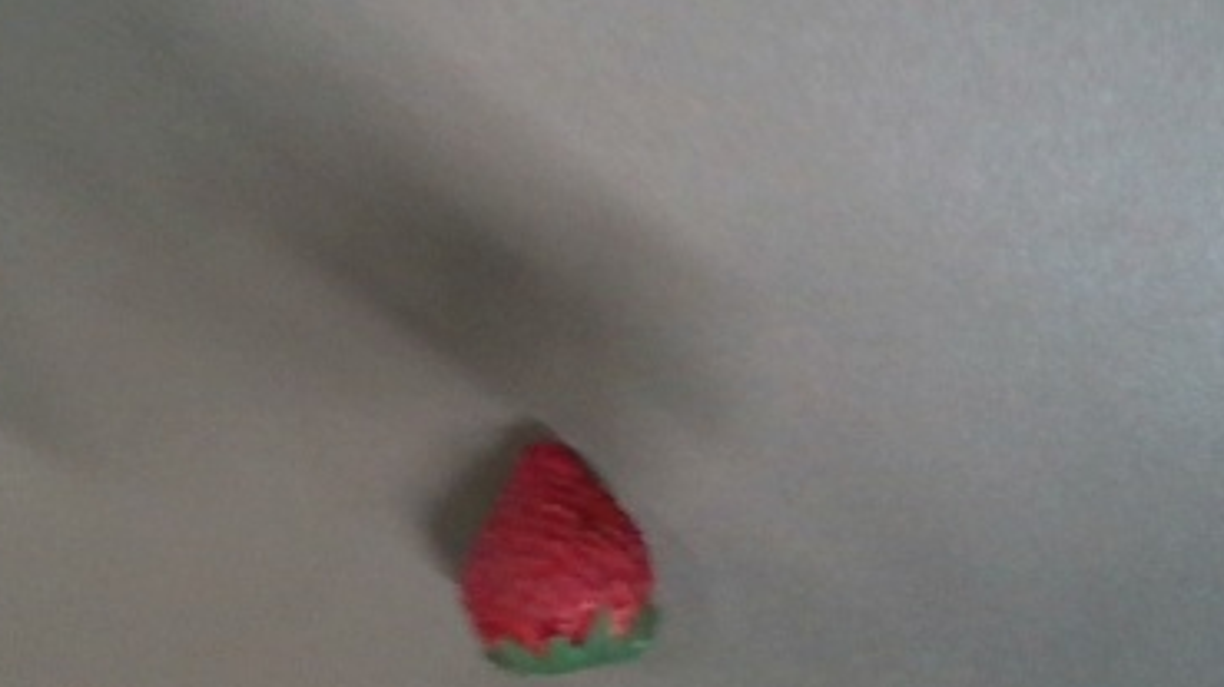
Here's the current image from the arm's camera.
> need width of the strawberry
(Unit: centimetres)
About 3.0 cm.
